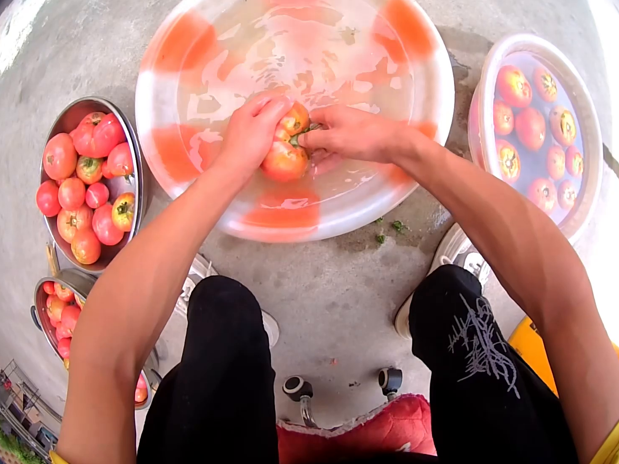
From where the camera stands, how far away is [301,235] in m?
0.29

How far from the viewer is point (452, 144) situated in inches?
14.82

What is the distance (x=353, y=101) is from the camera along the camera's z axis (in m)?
0.29

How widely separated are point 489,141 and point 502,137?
0.09 meters

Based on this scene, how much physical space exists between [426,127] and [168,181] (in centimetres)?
31.5

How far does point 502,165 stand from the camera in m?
0.29

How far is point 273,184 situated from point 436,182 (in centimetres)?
20.1

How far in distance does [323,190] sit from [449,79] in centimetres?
22.2

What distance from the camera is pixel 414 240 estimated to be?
42.2 cm

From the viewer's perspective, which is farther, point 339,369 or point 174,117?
point 339,369

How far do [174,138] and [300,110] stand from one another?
167mm

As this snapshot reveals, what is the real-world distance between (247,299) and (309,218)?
135 millimetres

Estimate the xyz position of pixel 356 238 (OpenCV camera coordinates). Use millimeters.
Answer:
(77, 11, 420)

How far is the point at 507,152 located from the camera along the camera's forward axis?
0.29m

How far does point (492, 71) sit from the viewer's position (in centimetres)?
22.8

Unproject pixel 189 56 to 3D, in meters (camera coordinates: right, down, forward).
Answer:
(-0.168, -0.246, 0.271)

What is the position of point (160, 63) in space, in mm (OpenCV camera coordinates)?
(-191, -218, 239)

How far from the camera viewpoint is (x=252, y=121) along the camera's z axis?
0.26 meters

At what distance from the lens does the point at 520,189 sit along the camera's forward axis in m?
0.32
